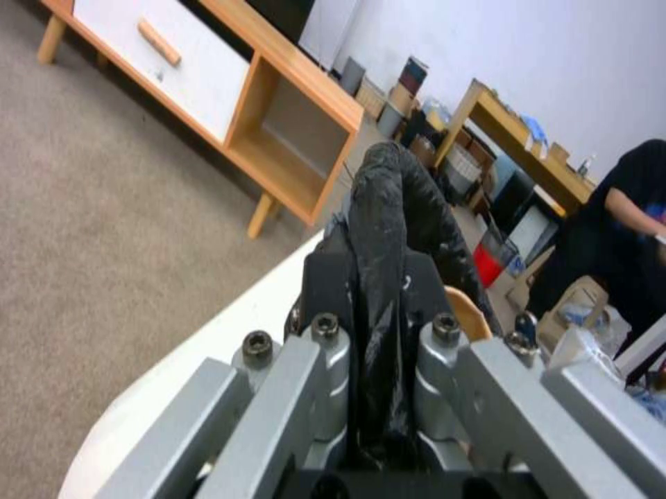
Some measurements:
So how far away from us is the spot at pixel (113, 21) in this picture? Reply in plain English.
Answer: The spot at pixel (113, 21) sits 0.882m from the camera.
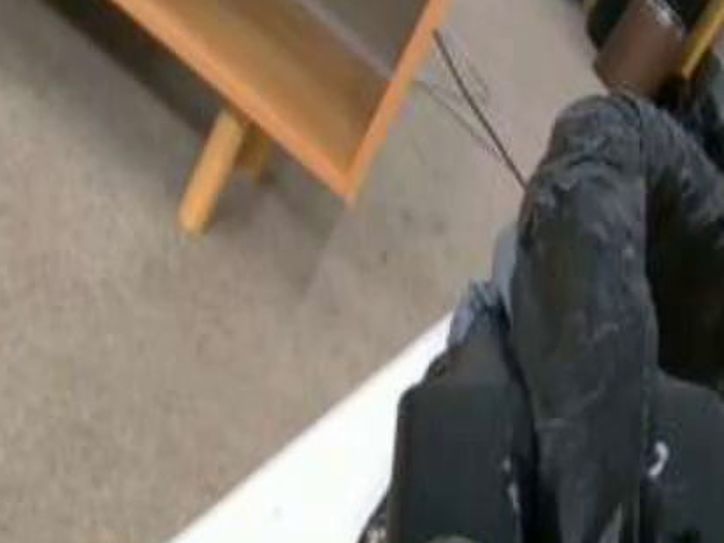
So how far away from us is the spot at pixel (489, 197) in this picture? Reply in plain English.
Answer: The spot at pixel (489, 197) sits 1.625m from the camera.
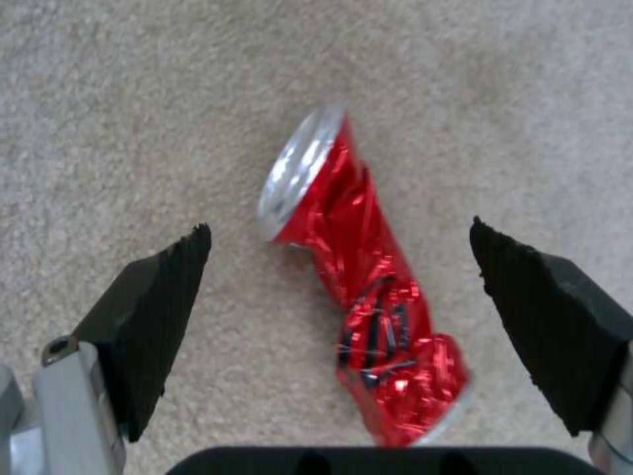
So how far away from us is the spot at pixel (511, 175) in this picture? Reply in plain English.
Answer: The spot at pixel (511, 175) sits 0.248m from the camera.
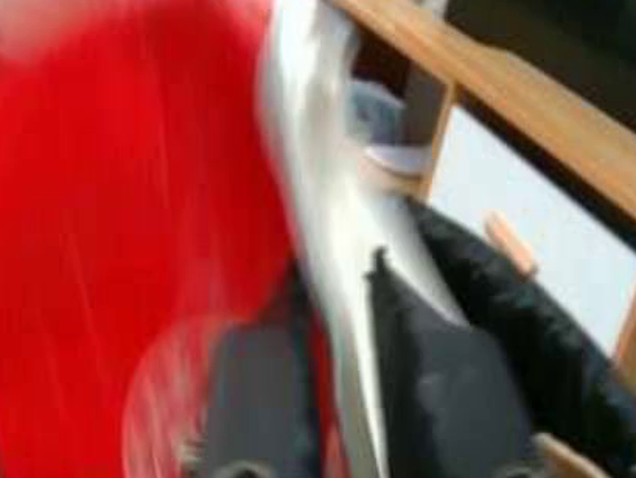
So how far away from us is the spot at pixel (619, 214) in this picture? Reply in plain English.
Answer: The spot at pixel (619, 214) sits 1.091m from the camera.
